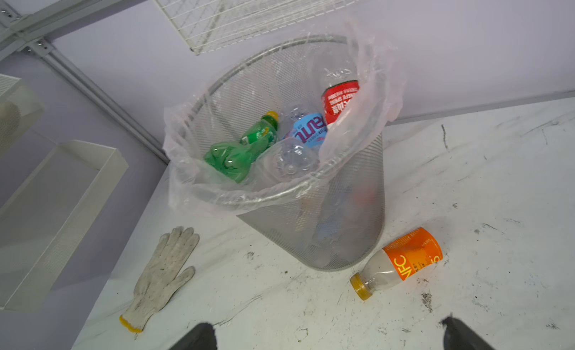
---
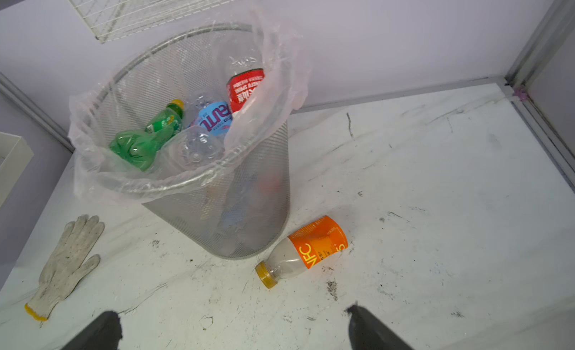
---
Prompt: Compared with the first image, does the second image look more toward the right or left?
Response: Right.

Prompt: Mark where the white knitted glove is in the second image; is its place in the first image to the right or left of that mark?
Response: Right.

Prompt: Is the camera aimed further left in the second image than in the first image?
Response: No.

